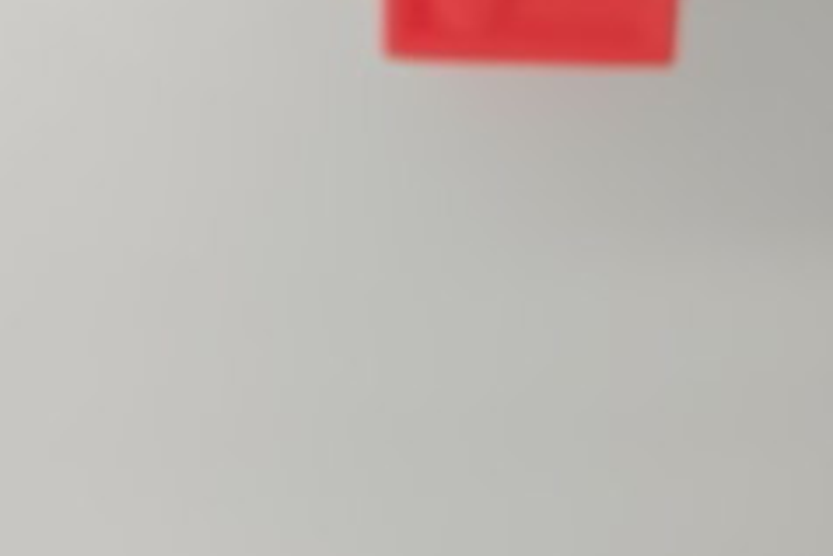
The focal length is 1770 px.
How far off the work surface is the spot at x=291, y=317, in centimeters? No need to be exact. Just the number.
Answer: 0
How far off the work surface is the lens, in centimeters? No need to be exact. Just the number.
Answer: 36
